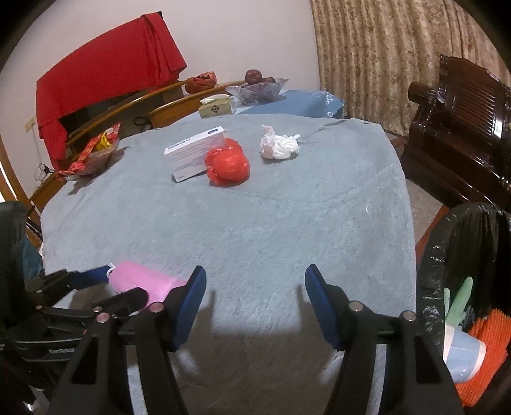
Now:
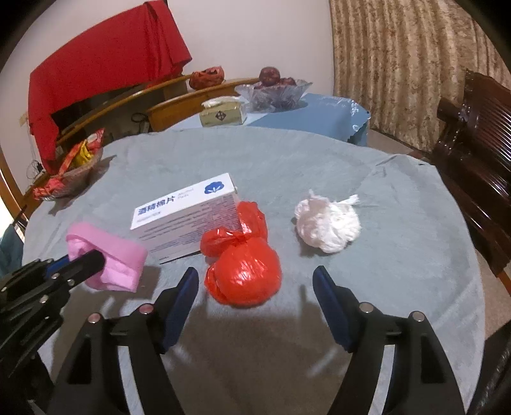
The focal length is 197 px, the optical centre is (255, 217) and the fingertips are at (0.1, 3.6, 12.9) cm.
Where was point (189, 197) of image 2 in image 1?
[199, 137]
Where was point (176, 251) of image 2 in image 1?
[189, 171]
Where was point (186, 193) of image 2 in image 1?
[196, 136]
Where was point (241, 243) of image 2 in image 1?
[227, 151]
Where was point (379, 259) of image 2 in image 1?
[314, 162]
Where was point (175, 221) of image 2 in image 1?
[191, 149]
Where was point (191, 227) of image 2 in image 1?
[200, 152]
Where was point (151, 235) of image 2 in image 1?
[176, 158]
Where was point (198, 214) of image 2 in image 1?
[204, 144]
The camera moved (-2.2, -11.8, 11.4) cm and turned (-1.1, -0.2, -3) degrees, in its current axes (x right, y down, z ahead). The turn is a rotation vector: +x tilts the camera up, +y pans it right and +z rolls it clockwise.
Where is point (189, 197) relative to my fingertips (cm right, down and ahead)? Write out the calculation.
Match in image 1: (199, 137)
Lens distortion: too large to triangulate
Depth: about 16.2 cm
Right of the camera: about -5.6 cm
Down from the camera: about -1.7 cm
Offset = (right, down, depth) - fingertips = (-5.6, -1.7, 16.2) - (0.1, 3.6, 12.9) = (-5.7, -5.3, 3.3) cm
Would the fingertips close on that exact spot? no
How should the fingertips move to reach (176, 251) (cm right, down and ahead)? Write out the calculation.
Match in image 1: (189, 171)
Lens distortion: too large to triangulate
Depth: about 18.0 cm
Right of the camera: about -7.8 cm
Down from the camera: about 3.3 cm
Offset = (right, down, depth) - fingertips = (-7.8, 3.3, 18.0) - (0.1, 3.6, 12.9) = (-7.9, -0.3, 5.1) cm
Would the fingertips close on that exact spot? no
